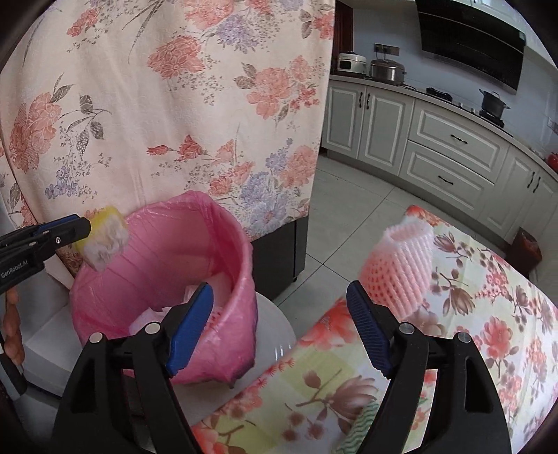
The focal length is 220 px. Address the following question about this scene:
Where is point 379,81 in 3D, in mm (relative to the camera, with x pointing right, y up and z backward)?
(756, 1133, -1210)

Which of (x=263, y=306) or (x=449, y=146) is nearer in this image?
(x=263, y=306)

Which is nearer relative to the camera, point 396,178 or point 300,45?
point 300,45

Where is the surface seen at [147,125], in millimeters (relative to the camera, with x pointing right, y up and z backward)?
(-196, 156, -245)

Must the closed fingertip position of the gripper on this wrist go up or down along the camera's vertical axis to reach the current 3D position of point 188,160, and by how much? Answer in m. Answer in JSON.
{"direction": "up", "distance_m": 0.153}

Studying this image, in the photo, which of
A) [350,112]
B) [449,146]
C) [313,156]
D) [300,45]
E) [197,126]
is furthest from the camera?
[350,112]

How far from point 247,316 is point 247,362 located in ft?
0.23

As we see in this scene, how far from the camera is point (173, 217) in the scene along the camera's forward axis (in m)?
0.29

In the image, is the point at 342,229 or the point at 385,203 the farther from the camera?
the point at 385,203

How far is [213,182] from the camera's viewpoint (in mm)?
369

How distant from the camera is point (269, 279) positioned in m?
0.77

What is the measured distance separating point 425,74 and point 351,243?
1.61m

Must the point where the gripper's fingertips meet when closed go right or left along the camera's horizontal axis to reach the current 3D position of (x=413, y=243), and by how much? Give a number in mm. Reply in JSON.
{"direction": "right", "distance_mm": 113}

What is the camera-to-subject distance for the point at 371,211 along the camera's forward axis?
1.32 meters

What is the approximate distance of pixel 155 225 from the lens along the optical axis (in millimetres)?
289

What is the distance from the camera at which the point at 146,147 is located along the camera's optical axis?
0.27 meters

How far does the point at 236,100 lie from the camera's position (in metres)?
0.32

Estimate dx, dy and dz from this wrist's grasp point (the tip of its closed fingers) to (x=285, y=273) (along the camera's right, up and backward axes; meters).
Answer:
(0.020, -0.133, -0.713)

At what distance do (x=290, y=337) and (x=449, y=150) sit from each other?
1498mm

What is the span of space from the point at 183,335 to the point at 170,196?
0.32 m

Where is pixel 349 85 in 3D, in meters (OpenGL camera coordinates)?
(0.530, 1.118, -1.314)

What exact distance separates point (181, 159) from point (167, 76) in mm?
142

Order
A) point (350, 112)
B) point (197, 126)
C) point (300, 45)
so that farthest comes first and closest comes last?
point (350, 112), point (300, 45), point (197, 126)

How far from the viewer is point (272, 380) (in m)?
0.18

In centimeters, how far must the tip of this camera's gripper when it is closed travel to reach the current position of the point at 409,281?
12.2

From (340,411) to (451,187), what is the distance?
5.259 feet

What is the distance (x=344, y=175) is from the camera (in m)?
1.66
